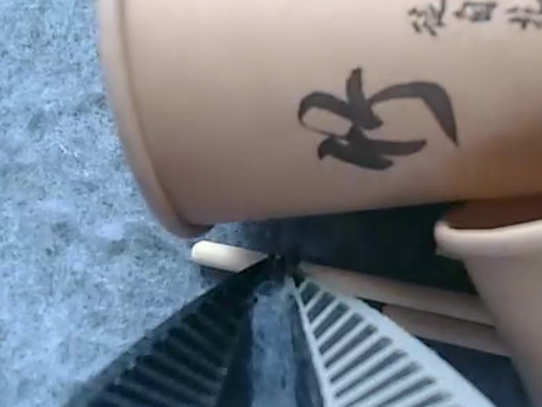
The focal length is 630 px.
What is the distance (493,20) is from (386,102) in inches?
0.65

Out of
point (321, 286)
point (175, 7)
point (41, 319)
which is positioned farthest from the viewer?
point (41, 319)

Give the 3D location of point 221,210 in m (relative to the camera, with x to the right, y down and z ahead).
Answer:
(-0.008, 0.001, 0.097)

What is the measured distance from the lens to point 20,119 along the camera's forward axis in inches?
6.36

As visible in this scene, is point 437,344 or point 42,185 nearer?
point 437,344

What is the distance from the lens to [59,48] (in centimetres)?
16.2

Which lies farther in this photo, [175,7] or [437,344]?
[437,344]

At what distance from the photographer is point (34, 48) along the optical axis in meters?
0.164

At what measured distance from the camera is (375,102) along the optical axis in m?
0.081

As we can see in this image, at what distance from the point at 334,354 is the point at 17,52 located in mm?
118

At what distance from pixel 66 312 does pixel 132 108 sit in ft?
0.265

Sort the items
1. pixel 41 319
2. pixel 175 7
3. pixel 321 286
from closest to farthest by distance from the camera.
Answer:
pixel 175 7 → pixel 321 286 → pixel 41 319

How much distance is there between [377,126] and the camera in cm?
8.2

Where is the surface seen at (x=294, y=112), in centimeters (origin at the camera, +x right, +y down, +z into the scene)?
(0.3, -1.2, 8.3)

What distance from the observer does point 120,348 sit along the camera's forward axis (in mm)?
146

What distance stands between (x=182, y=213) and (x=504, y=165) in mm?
48

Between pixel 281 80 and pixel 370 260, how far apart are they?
0.065 metres

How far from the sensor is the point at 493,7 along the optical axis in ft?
0.247

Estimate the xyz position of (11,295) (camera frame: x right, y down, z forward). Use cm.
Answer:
(-6.1, 2.2, 15.5)

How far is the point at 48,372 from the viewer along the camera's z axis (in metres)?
0.149

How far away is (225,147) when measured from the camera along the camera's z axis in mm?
86

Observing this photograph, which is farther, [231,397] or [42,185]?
[42,185]

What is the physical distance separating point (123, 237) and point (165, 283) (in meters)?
0.015
